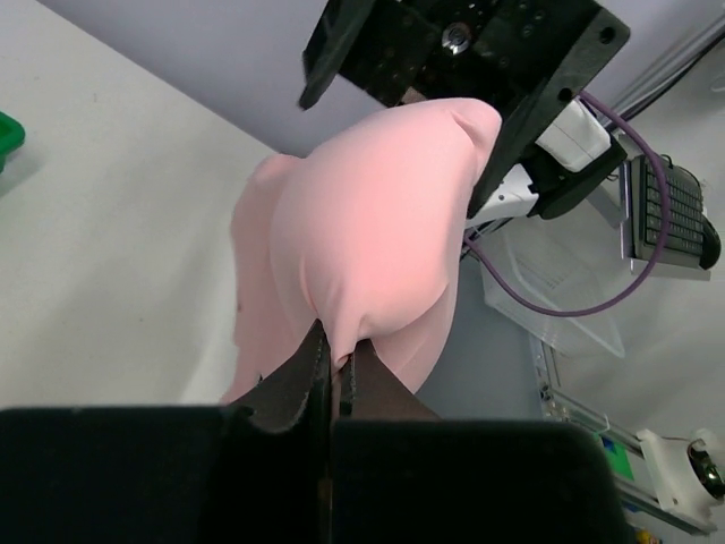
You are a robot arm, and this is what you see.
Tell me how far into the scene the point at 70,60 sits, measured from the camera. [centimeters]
The point at 70,60 sits about 60.4 centimeters away.

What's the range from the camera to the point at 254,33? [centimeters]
The camera is 67.1 centimeters from the point at 254,33.

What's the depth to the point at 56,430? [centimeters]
About 3.3 centimeters from the camera.

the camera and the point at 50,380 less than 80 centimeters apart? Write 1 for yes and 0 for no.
1

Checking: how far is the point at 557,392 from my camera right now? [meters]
It's about 0.813 meters away.

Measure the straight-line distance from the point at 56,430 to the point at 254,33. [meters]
The distance is about 0.755 meters.

